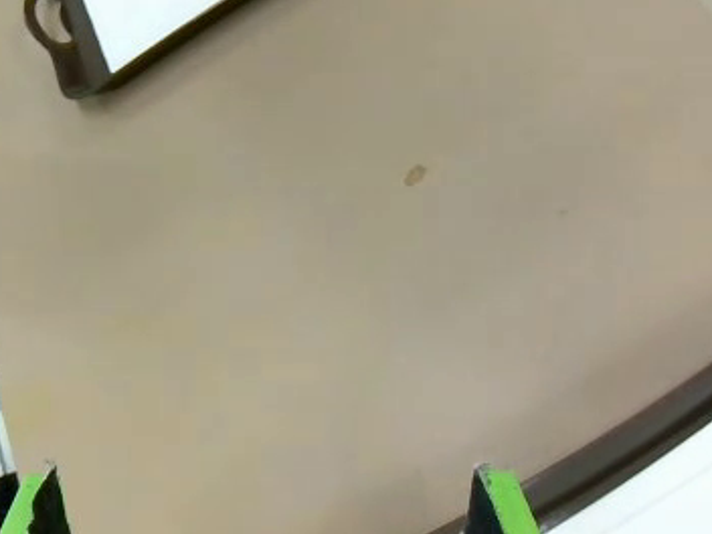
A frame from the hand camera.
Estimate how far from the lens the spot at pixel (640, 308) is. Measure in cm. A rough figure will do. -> 39 cm
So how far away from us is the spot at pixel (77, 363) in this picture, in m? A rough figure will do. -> 0.50 m
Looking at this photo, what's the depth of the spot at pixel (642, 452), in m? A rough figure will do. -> 0.36 m
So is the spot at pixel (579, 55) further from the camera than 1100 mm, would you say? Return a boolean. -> False
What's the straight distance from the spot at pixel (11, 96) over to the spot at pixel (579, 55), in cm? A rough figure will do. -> 52 cm
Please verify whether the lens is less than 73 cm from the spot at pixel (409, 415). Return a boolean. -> True
